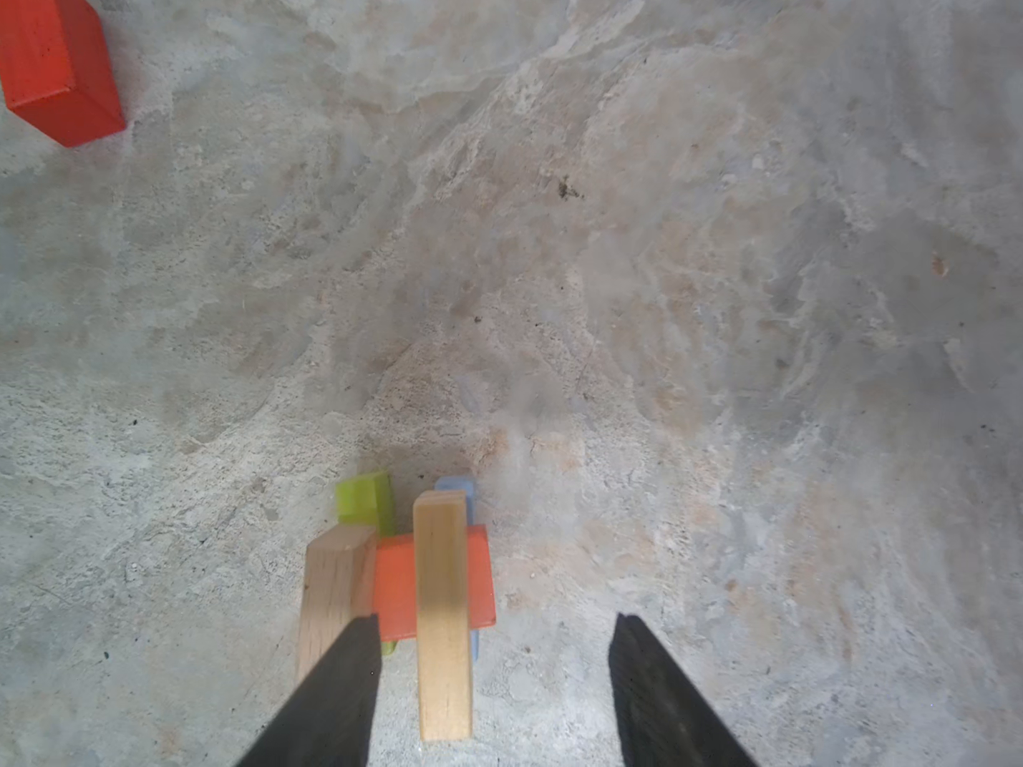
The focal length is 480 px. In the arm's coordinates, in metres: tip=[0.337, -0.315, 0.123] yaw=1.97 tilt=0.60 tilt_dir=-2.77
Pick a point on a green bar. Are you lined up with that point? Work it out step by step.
Green bar: at (364, 503)
Where the gripper would land if lowered straight down: (487, 554)
Offset right in the picture ≈ -0.046 m
Offset up in the picture ≈ 0.014 m
Picture right, in the arm's axes = (cos(yaw), sin(yaw)) = (cos(1.97), sin(1.97)) = (-0.389, 0.921)
Picture up, in the arm's axes = (-sin(yaw), cos(yaw)) = (-0.921, -0.389)
Move = offset right · picture right + offset up · picture up = -0.046 · (-0.389, 0.921) + 0.014 · (-0.921, -0.389) = (0.005, -0.048) m
Target = tip + move = (0.337, -0.315) + (0.005, -0.048) = (0.342, -0.363) m
Distance to move = √(0.005² + (-0.048)²) = 0.048 m
Lined up (within 0.02 m)? 0.048 ≥ 0.02, so no
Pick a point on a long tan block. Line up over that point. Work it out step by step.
Long tan block: at (441, 615)
Where the gripper would land if lowered straight down: (487, 554)
Offset right in the picture ≈ -0.014 m
Offset up in the picture ≈ -0.009 m
Picture right, in the arm's axes = (cos(yaw), sin(yaw)) = (cos(1.97), sin(1.97)) = (-0.389, 0.921)
Picture up, in the arm's axes = (-sin(yaw), cos(yaw)) = (-0.921, -0.389)
Move = offset right · picture right + offset up · picture up = -0.014 · (-0.389, 0.921) + (-0.009) · (-0.921, -0.389) = (0.014, -0.009) m
Target = tip + move = (0.337, -0.315) + (0.014, -0.009) = (0.351, -0.324) m
Distance to move = √(0.014² + (-0.009)²) = 0.017 m
Lined up before the move (within 0.02 m)? 0.017 < 0.02, so yes
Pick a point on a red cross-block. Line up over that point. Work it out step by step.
Red cross-block: at (398, 585)
Where the gripper would land if lowered straight down: (487, 554)
Offset right in the picture ≈ -0.030 m
Offset up in the picture ≈ -0.010 m
Picture right, in the arm's axes = (cos(yaw), sin(yaw)) = (cos(1.97), sin(1.97)) = (-0.389, 0.921)
Picture up, in the arm's axes = (-sin(yaw), cos(yaw)) = (-0.921, -0.389)
Move = offset right · picture right + offset up · picture up = -0.030 · (-0.389, 0.921) + (-0.010) · (-0.921, -0.389) = (0.021, -0.024) m
Target = tip + move = (0.337, -0.315) + (0.021, -0.024) = (0.358, -0.339) m
Distance to move = √(0.021² + (-0.024)²) = 0.032 m
Lined up before the move (within 0.02 m)? 0.032 ≥ 0.02, so no
